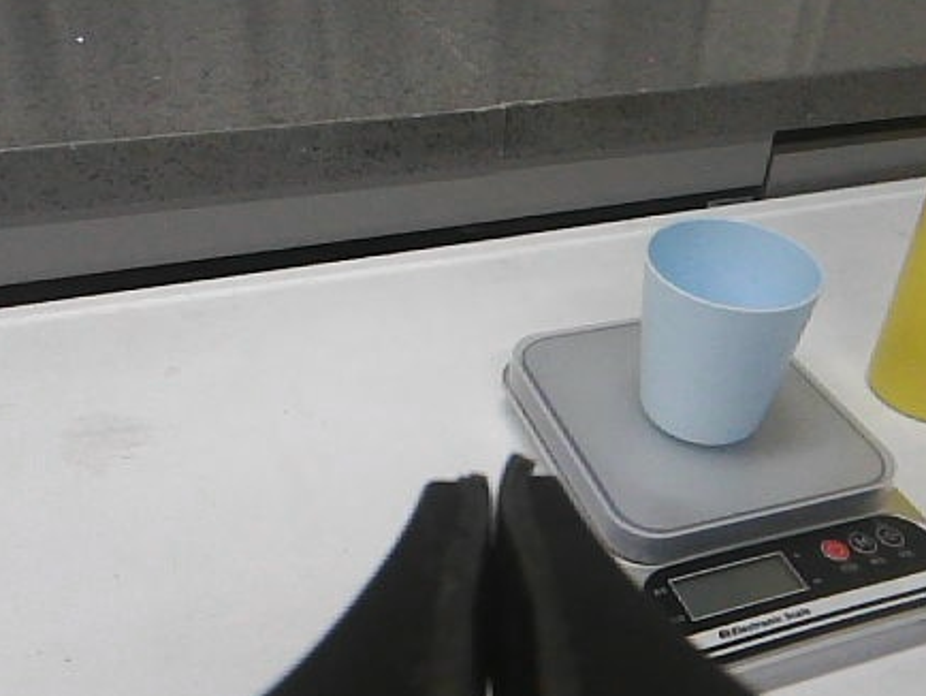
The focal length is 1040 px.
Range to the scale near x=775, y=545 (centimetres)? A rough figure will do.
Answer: Approximately 45 centimetres.
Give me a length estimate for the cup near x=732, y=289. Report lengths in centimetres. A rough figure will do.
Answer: Approximately 10 centimetres.
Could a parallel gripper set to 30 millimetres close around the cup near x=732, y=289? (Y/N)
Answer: N.
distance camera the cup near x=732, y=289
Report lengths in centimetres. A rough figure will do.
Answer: Approximately 48 centimetres.
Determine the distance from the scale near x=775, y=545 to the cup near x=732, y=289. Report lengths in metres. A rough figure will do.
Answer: Approximately 0.12 metres.
